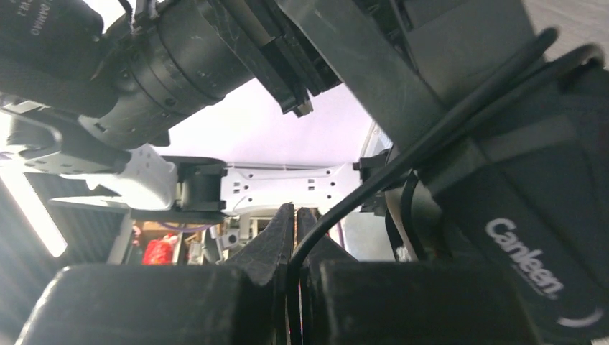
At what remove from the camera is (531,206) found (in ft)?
0.26

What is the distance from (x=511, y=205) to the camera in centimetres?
8.1

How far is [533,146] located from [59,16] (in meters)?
0.18

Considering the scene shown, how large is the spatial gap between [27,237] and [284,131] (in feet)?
10.12

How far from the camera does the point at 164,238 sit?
4.01 meters

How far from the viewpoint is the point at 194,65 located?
0.16m

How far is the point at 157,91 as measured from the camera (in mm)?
166

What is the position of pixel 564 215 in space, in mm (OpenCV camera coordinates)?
(67, 10, 79)

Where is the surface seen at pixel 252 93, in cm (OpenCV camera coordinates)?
(-10.2, -17.6, 65.8)

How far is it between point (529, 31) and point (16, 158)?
271mm

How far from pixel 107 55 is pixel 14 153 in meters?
0.10

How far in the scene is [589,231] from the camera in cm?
7.8

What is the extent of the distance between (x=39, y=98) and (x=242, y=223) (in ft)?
2.45

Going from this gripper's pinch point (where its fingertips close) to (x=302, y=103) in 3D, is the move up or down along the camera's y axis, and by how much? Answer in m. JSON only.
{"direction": "up", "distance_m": 0.059}

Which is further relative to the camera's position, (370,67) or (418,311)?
(370,67)

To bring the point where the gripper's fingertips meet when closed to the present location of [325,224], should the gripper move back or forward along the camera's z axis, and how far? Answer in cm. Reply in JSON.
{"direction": "back", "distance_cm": 5.8}

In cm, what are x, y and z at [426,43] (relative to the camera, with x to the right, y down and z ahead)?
(2.8, -3.0, 6.9)

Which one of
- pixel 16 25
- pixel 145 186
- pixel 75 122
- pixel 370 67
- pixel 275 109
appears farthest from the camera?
pixel 275 109

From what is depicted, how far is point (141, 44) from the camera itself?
0.16 metres

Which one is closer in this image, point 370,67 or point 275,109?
point 370,67

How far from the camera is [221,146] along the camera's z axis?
29.58 inches

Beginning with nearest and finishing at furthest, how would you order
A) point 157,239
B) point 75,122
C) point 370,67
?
point 370,67, point 75,122, point 157,239

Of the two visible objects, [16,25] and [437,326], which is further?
[16,25]

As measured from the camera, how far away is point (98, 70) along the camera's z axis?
0.16 metres

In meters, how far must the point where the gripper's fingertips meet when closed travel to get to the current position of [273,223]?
0.03

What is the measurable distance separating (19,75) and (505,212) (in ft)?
0.63

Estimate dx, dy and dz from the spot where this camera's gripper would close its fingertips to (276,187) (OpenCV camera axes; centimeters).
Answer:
(-3.1, -0.2, 28.8)
